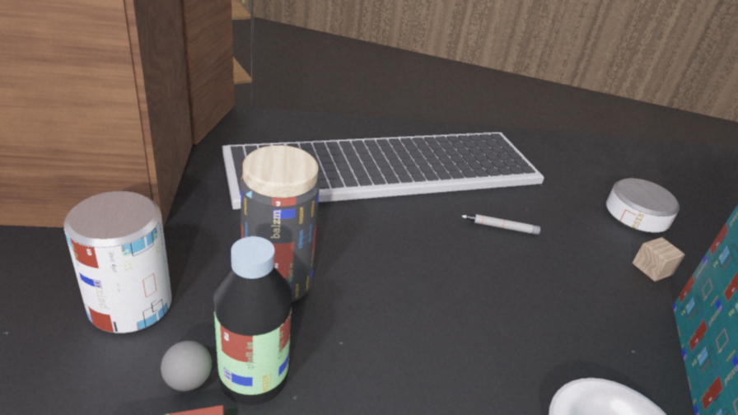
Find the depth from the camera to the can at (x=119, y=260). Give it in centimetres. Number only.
44.2
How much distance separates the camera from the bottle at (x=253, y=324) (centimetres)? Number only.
39.5
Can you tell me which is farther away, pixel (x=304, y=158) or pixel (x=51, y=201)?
pixel (x=51, y=201)
